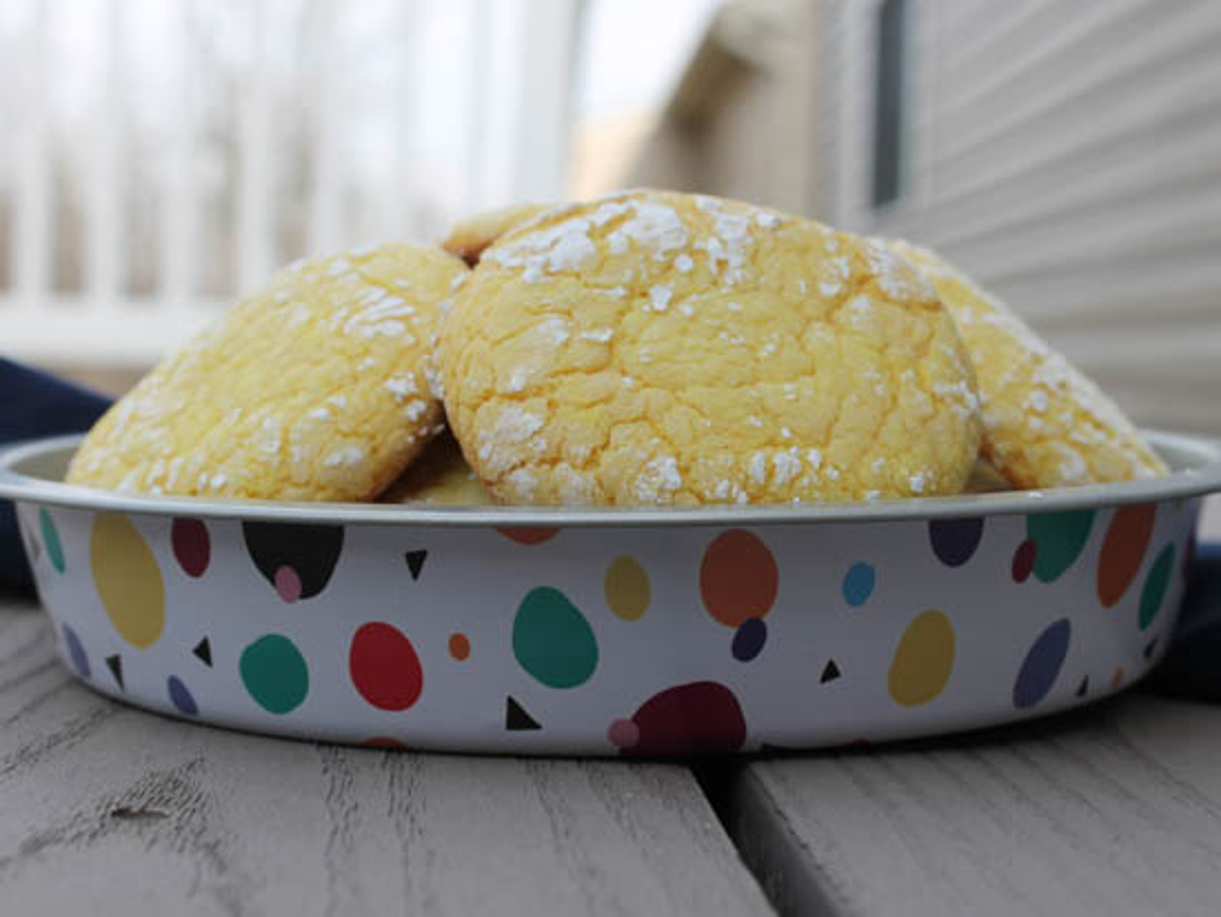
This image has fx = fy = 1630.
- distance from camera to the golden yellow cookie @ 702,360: 268 mm
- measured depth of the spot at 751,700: 257 mm
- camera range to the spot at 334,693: 261 mm
